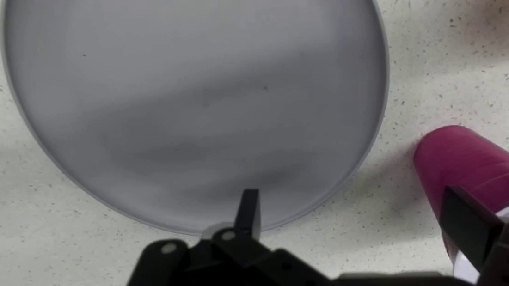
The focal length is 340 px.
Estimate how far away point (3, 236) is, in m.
0.32
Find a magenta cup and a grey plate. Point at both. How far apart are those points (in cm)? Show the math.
Magenta cup: at (460, 160), depth ≈ 23.5 cm
Grey plate: at (194, 100), depth ≈ 25.7 cm
Offset in the image plane ≈ 19.6 cm
Depth offset = 25.7 - 23.5 = 2.2 cm
Total distance = sqrt(offset in the image plane^2 + depth offset^2) = sqrt(19.6^2 + 2.2^2) = 19.7 cm
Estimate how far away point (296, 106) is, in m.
0.26
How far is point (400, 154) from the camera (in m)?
0.30
